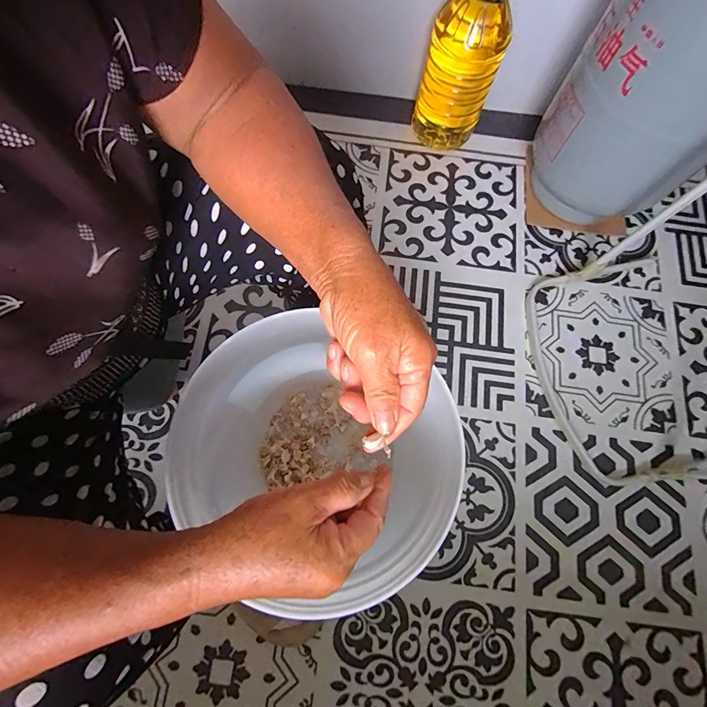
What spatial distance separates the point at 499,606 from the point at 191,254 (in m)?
0.763

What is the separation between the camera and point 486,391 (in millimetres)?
763

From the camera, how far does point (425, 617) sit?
64.4cm

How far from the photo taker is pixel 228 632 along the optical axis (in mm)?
624

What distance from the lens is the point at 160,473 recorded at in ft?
2.249

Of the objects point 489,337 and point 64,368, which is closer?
point 64,368

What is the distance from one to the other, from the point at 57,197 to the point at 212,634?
710 mm

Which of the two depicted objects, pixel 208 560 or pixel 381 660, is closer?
pixel 208 560

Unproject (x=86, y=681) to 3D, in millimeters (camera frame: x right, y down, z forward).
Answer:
(-181, 222, 244)

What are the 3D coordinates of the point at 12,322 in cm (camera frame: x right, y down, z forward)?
(-21.4, -1.9, 22.6)

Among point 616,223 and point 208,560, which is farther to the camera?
point 616,223

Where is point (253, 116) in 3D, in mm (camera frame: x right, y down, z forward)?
(-72, -169, 258)

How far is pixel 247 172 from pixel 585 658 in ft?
2.957

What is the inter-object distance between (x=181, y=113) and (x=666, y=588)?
3.335ft

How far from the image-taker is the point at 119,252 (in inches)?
10.62

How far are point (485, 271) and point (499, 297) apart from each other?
0.069 m

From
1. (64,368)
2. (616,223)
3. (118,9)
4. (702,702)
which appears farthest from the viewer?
(616,223)

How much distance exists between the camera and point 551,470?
2.359 ft

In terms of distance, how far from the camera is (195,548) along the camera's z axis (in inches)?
8.11

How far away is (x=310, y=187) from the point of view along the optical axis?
0.831 ft

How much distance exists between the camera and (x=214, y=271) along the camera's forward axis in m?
0.416

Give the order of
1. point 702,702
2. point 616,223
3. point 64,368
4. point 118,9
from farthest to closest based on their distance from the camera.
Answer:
point 616,223, point 702,702, point 64,368, point 118,9

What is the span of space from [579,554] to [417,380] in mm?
681
